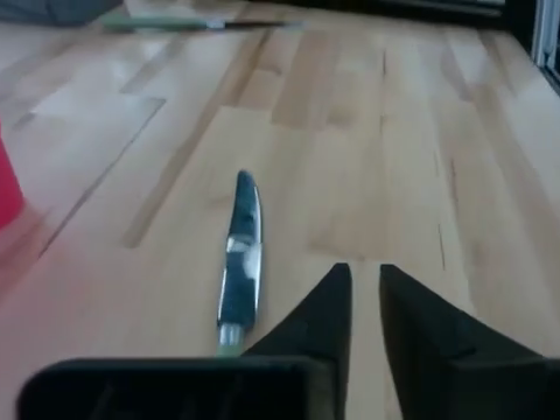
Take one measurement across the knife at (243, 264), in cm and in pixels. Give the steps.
True size: about 1.8 cm
Edge pixels: (225, 262), (260, 266)
Apparent size = sqrt((260 - 225)^2 + (266 - 262)^2) = 35 px
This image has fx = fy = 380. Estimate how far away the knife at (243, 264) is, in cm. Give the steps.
Depth = focal length * true size / apparent size = 380 * 1.8 / 35 = 19.5 cm
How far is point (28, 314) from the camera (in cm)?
16.7
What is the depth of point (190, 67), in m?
0.352
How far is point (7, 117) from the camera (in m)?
0.269
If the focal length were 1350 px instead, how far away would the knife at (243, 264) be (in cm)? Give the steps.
Depth = focal length * true size / apparent size = 1350 * 1.8 / 35 = 69.4 cm
